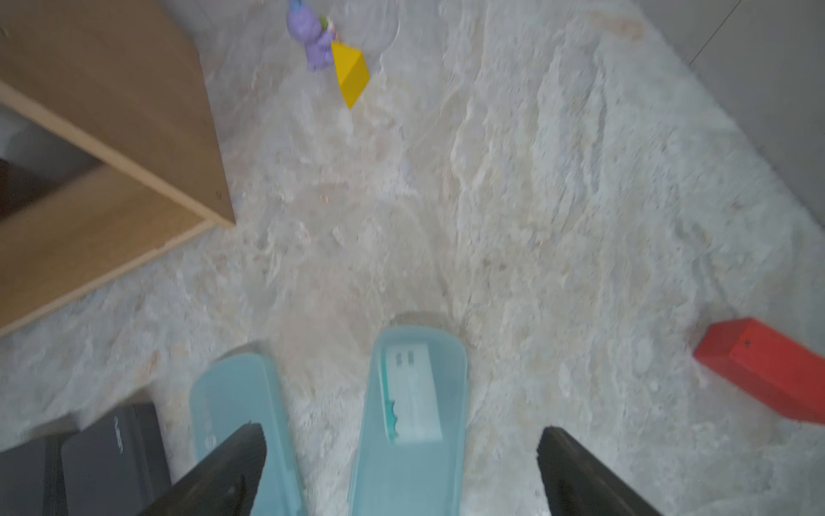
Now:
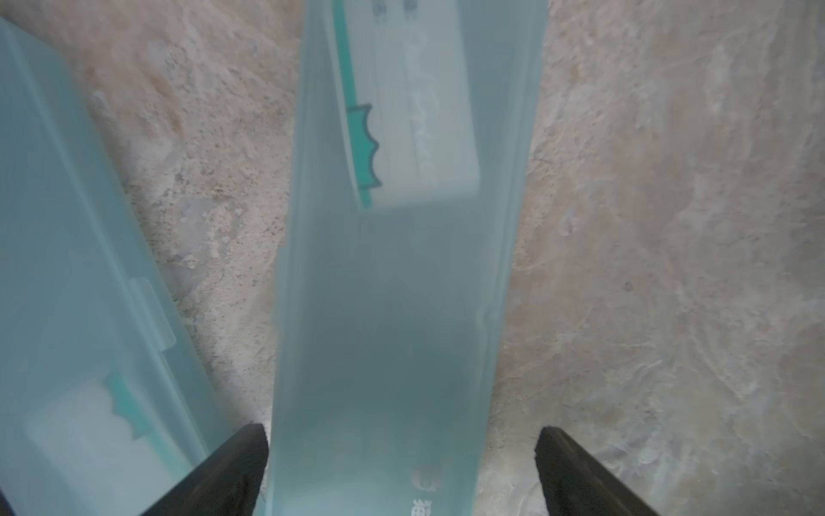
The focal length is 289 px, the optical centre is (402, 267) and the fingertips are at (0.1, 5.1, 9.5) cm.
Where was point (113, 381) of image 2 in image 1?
out of view
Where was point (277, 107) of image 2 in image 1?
[356, 386]
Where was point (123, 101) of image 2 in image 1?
[293, 381]
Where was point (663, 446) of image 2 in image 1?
out of view
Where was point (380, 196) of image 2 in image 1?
[399, 441]
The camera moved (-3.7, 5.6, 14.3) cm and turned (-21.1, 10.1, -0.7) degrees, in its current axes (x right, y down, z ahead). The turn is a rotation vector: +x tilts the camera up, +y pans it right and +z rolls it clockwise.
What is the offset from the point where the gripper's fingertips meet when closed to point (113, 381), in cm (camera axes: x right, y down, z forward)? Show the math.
In image 1: out of view, so can't triangulate
Depth ≈ 11.1 cm
Right of the camera ≈ -11.1 cm
Down from the camera ≈ 4.0 cm
From the fingertips = (right, down, depth) - fingertips = (-11.1, 4.0, 11.1) - (0.1, 5.1, 9.5) = (-11.2, -1.1, 1.6) cm
Would closing now pinch that exact spot? no
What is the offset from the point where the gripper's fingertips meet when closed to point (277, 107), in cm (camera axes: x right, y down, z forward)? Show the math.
In image 1: (356, 386)
Lens distortion: small, but non-square pixels can throw off triangulation
Depth ≈ 10.9 cm
Right of the camera ≈ -4.7 cm
Down from the camera ≈ -5.6 cm
From the fingertips = (right, down, depth) - fingertips = (-4.7, -5.6, 10.9) - (0.1, 5.1, 9.5) = (-4.8, -10.7, 1.4) cm
Would closing now pinch that exact spot? no
